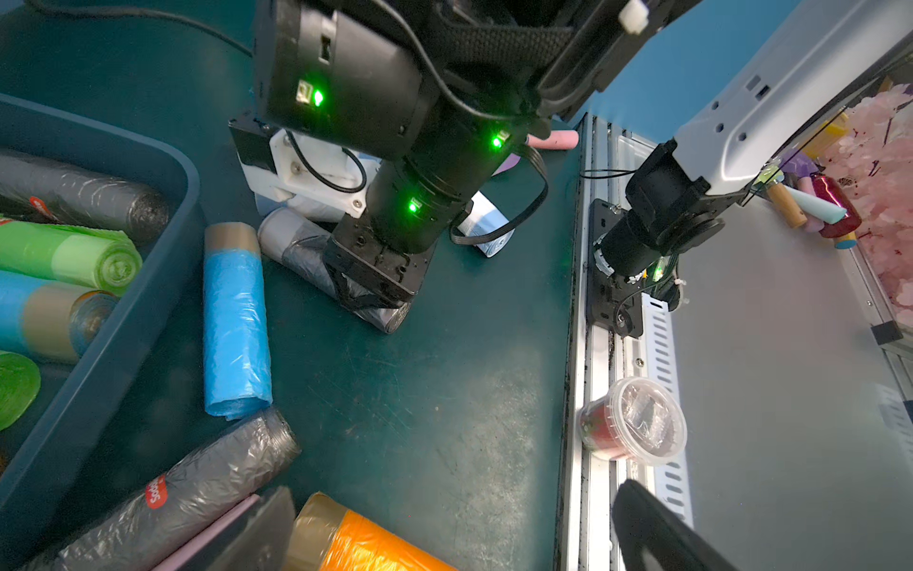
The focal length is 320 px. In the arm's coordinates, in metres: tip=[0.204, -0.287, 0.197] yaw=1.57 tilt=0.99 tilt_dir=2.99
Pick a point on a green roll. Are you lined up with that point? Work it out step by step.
Green roll: pixel (74, 254)
Spot straight below the gripper: (398, 494)
Offset right in the image ≈ -0.243 m
Offset up in the image ≈ 0.140 m
Image right, in the arm's axes = (cos(yaw), sin(yaw)) = (cos(1.57), sin(1.57)) = (0.001, 1.000)
Image up, in the arm's axes = (-sin(yaw), cos(yaw)) = (-1.000, 0.001)
Move = offset right × image right + offset up × image up = -0.243 × (0.001, 1.000) + 0.140 × (-1.000, 0.001) = (-0.140, -0.243) m
Target = tip + move = (0.204, -0.287) + (-0.140, -0.243) = (0.064, -0.530) m
Length of the move = √((-0.140)² + (-0.243)²) = 0.280 m
Lined up (within 0.02 m)? 0.280 ≥ 0.02, so no
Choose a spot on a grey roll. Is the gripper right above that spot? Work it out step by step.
Grey roll: pixel (90, 199)
Spot straight below the gripper: (398, 494)
Offset right in the image ≈ -0.254 m
Offset up in the image ≈ 0.188 m
Image right, in the arm's axes = (cos(yaw), sin(yaw)) = (cos(1.57), sin(1.57)) = (0.001, 1.000)
Image up, in the arm's axes = (-sin(yaw), cos(yaw)) = (-1.000, 0.001)
Move = offset right × image right + offset up × image up = -0.254 × (0.001, 1.000) + 0.188 × (-1.000, 0.001) = (-0.188, -0.254) m
Target = tip + move = (0.204, -0.287) + (-0.188, -0.254) = (0.016, -0.541) m
Length of the move = √((-0.188)² + (-0.254)²) = 0.316 m
Lined up (within 0.02 m)? 0.316 ≥ 0.02, so no
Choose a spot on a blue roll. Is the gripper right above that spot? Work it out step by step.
Blue roll: pixel (236, 343)
Spot straight below the gripper: (398, 494)
Offset right in the image ≈ -0.129 m
Offset up in the image ≈ 0.091 m
Image right, in the arm's axes = (cos(yaw), sin(yaw)) = (cos(1.57), sin(1.57)) = (0.001, 1.000)
Image up, in the arm's axes = (-sin(yaw), cos(yaw)) = (-1.000, 0.001)
Move = offset right × image right + offset up × image up = -0.129 × (0.001, 1.000) + 0.091 × (-1.000, 0.001) = (-0.091, -0.129) m
Target = tip + move = (0.204, -0.287) + (-0.091, -0.129) = (0.113, -0.416) m
Length of the move = √((-0.091)² + (-0.129)²) = 0.158 m
Lined up (within 0.02 m)? 0.158 ≥ 0.02, so no
